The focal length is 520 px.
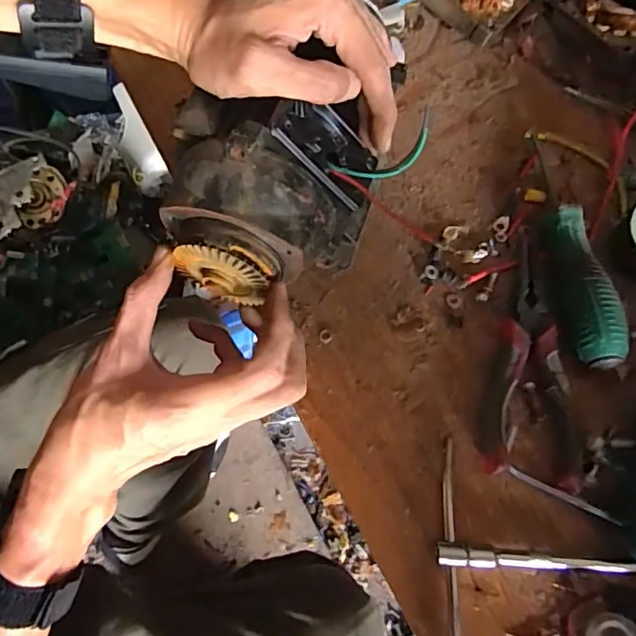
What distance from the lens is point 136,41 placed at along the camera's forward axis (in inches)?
10.89

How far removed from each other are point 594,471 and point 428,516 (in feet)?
0.320

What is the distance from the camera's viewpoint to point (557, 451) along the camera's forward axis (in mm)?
311

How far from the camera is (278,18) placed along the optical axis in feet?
0.819

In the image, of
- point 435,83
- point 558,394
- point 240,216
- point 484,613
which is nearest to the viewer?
point 240,216

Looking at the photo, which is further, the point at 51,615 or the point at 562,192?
the point at 562,192

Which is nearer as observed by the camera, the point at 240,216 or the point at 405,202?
the point at 240,216

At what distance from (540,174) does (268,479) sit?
2.465ft

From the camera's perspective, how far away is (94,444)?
10.64 inches

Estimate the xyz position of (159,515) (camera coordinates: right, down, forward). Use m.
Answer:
(-0.236, 0.289, 0.774)

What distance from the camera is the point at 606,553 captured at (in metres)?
0.298

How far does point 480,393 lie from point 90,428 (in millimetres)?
226

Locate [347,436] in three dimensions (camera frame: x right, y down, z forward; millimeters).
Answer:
(17, 71, 324)

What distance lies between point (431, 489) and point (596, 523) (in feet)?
0.299

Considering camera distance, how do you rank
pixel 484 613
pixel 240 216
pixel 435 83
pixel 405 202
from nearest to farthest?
pixel 240 216 < pixel 484 613 < pixel 405 202 < pixel 435 83

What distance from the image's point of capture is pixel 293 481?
100.0 centimetres

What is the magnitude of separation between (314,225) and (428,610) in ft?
0.695

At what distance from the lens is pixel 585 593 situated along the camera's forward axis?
29.3cm

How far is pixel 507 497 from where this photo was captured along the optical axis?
31.2cm

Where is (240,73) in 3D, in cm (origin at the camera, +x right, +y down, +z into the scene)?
(-3.8, -12.0, 24.9)

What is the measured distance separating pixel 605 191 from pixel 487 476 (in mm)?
225

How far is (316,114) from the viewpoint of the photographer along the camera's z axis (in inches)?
11.31

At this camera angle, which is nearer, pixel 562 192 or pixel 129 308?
pixel 129 308
